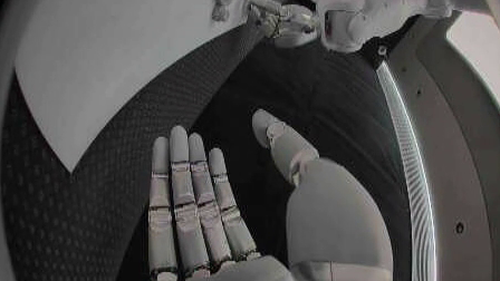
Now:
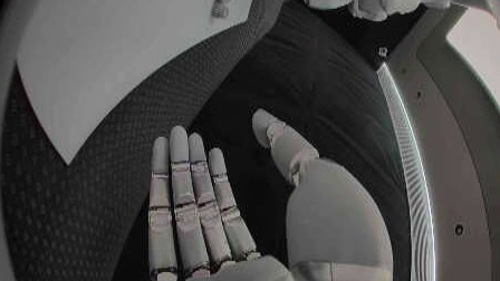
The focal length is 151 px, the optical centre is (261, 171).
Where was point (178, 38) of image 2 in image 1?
[179, 42]
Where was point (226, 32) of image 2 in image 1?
[226, 35]
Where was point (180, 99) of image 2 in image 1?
[181, 102]
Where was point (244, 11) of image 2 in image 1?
[245, 13]
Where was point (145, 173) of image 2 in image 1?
[147, 176]
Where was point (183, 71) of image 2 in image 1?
[184, 75]
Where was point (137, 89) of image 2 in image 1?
[139, 94]
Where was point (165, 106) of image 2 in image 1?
[167, 109]
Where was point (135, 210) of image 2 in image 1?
[138, 213]
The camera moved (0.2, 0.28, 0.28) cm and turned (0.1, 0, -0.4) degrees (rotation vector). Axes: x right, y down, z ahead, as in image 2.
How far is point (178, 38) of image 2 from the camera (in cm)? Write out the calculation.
Match in image 1: (179, 42)
Lens distortion: too large to triangulate
Estimated depth ≈ 13.5 cm
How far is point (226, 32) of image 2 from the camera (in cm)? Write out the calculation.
Match in image 1: (226, 35)
Lens distortion: too large to triangulate
Estimated depth ≈ 24.6 cm
